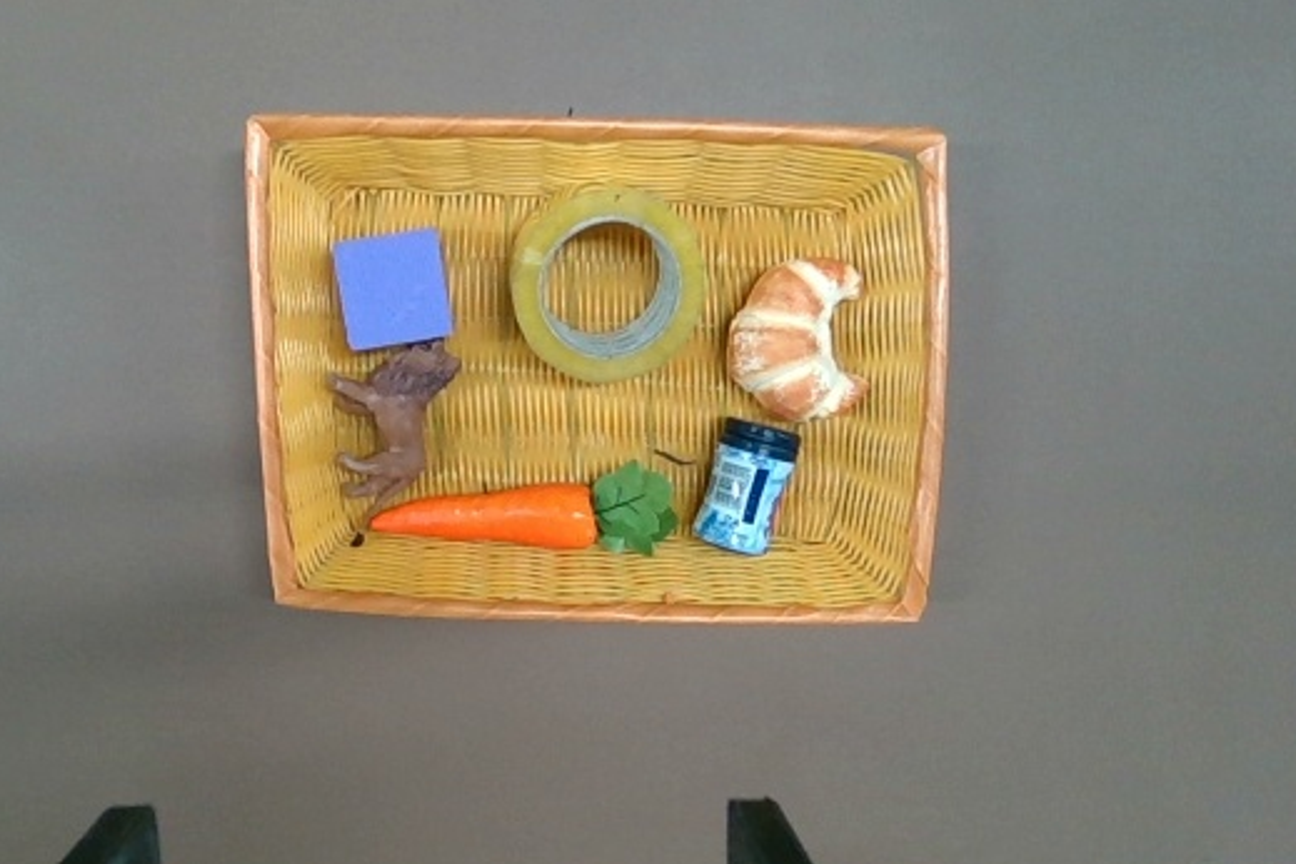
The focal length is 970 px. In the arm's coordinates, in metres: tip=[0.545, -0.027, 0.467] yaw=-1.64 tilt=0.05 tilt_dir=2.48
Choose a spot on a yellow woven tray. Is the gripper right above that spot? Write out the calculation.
Yellow woven tray: pixel (283, 363)
Spot straight below the gripper: (505, 447)
Gap right in the picture ≈ -0.126 m
Gap up in the picture ≈ 0.058 m
Picture right, in the arm's axes = (cos(yaw), sin(yaw)) = (cos(-1.64), sin(-1.64)) = (-0.069, -0.998)
Picture up, in the arm's axes = (-sin(yaw), cos(yaw)) = (0.998, -0.069)
Move = gap right * picture right + gap up * picture up = -0.126 * (-0.069, -0.998) + 0.058 * (0.998, -0.069) = (0.067, 0.122) m
Goal = tip + move = (0.545, -0.027) + (0.067, 0.122) = (0.612, 0.095) m
Length of the move = sqrt(0.067^2 + 0.122^2) = 0.139 m
Lined up (within 0.02 m)? 0.139 >= 0.02, so no
